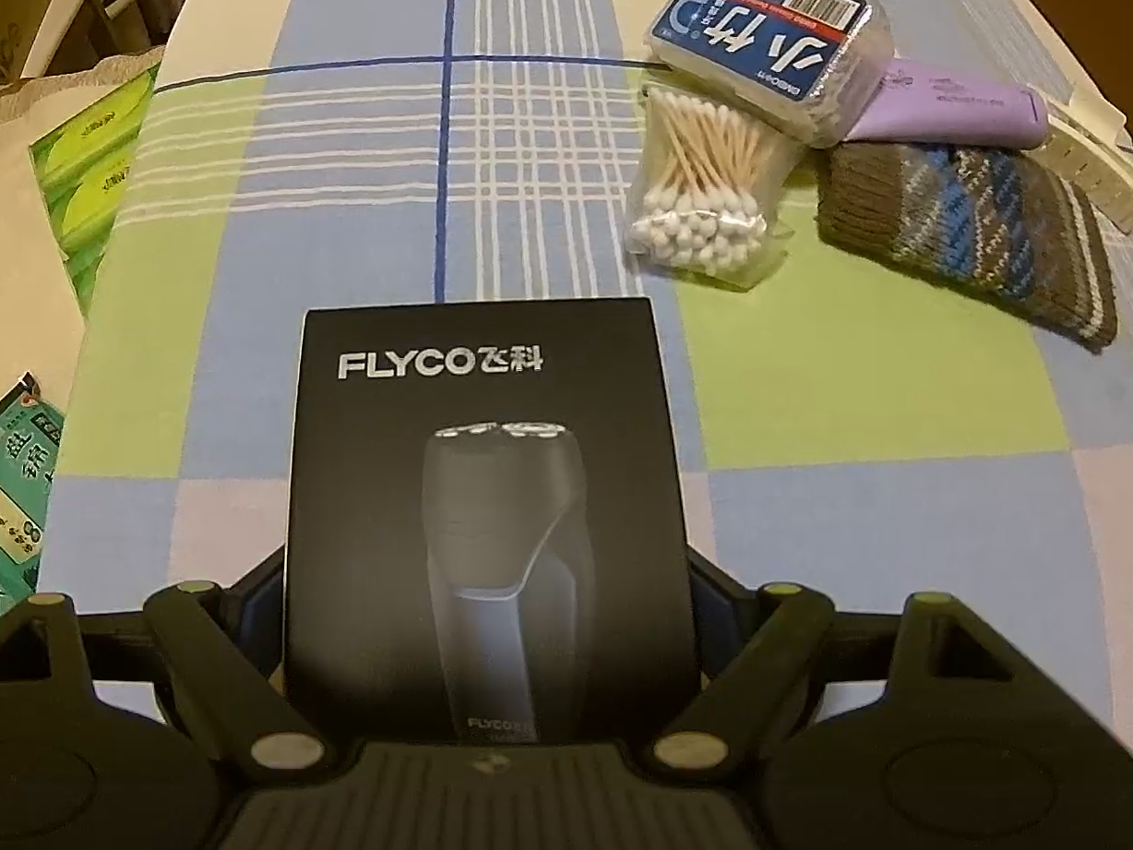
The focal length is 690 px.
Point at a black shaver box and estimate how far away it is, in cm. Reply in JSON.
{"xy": [485, 578], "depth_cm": 11.0}
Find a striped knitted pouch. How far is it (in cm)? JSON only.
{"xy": [982, 220], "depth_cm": 19.7}
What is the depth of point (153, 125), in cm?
24.1
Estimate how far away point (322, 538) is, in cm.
11.6
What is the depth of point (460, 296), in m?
0.204
